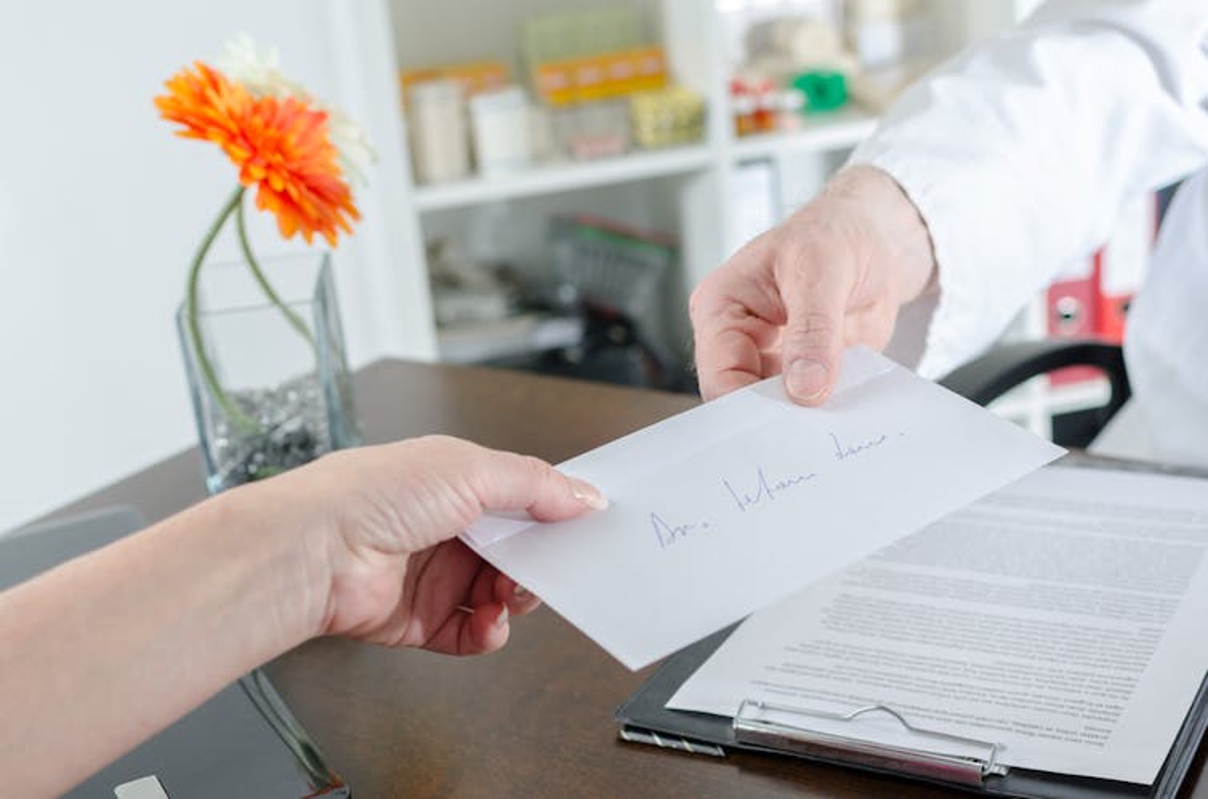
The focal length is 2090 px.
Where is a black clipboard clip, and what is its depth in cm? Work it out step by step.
Position in the image: (865, 751)
Edges: (734, 719), (1006, 767)
Size in pixels = √((1006 − 734)² + (767 − 719)²) = 276 px
Real size ≈ 12.1 cm
Distance = focal length × real size ÷ size in pixels = 2090 × 12.1 ÷ 276 = 91.6 cm
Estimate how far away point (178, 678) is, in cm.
87.6
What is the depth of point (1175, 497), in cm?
106.3
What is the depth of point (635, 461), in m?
0.97
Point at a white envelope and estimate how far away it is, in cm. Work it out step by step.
Position in the image: (757, 501)
Edges: (521, 583), (1002, 420)
Size in pixels = √((1002 − 521)² + (583 − 420)²) = 508 px
Real size ≈ 22.8 cm
Distance = focal length × real size ÷ size in pixels = 2090 × 22.8 ÷ 508 = 93.8 cm
